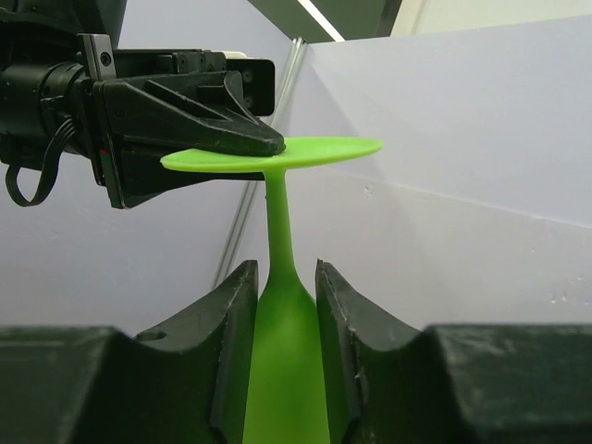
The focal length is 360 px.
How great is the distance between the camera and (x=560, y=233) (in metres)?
0.566

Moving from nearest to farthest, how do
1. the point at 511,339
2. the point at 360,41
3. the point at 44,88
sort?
the point at 511,339 < the point at 44,88 < the point at 360,41

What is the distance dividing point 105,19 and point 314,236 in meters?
0.693

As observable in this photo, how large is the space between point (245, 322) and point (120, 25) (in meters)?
0.230

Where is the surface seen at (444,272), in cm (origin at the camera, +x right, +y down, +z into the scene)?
(28.3, 8.5, 66.9)

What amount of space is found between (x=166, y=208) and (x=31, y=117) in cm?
69.1

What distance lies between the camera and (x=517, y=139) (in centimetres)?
63.2

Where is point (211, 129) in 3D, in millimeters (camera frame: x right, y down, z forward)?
(-31, -38, 143)

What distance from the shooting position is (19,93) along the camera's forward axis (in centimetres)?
21.1

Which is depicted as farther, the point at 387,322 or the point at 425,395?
the point at 387,322

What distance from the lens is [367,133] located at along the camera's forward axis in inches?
33.17

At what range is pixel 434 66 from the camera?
2.503 feet

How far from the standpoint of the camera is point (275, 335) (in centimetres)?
13.2

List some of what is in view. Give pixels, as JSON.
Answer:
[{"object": "wine glass", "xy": [277, 218]}]

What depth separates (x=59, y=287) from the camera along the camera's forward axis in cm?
76.1

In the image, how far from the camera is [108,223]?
0.801 metres

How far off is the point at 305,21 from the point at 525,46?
3.261 feet
